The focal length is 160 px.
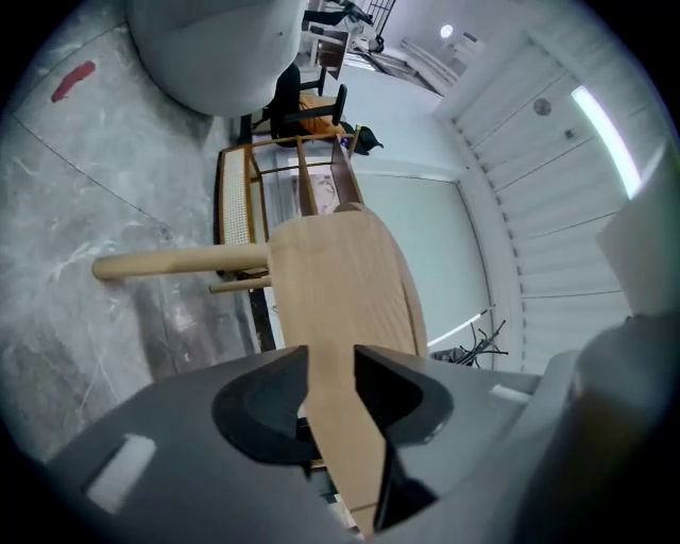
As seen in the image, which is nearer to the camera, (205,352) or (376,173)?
(205,352)

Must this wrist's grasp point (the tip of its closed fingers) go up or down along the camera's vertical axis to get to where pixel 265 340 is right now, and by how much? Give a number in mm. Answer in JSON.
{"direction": "down", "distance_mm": 403}

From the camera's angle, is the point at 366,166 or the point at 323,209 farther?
the point at 366,166

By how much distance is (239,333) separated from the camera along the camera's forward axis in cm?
71.2

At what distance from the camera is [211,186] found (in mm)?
594

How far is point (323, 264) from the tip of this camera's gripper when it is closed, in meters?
0.07

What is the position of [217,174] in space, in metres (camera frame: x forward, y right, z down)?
(0.647, -0.621, -0.489)

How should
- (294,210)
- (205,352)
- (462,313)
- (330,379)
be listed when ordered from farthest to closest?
(462,313) > (294,210) > (205,352) > (330,379)

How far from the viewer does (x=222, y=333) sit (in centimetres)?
54.6

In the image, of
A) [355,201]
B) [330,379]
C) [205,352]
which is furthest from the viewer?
[355,201]

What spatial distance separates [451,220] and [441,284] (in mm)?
828

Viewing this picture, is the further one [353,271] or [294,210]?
[294,210]

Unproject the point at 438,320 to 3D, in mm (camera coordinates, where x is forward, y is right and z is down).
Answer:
(1434, 1024, 523)

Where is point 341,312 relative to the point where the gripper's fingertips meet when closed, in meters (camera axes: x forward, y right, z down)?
(0.025, -0.004, -0.016)

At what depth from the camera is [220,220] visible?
59.4 centimetres

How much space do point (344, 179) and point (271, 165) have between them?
0.72m

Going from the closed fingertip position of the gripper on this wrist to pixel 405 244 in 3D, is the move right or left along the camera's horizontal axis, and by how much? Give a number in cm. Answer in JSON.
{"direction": "right", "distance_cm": 64.2}

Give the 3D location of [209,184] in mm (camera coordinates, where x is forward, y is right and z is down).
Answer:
(576, -589, -392)

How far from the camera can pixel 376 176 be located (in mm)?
1503

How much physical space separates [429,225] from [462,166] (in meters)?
1.22

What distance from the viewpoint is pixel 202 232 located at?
512mm

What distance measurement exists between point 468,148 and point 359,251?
2981mm

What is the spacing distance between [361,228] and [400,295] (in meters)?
0.07

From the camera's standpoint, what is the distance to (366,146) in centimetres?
118.0

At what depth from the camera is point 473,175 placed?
165.3cm

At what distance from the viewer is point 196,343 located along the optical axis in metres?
0.36

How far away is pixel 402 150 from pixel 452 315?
1.84 meters
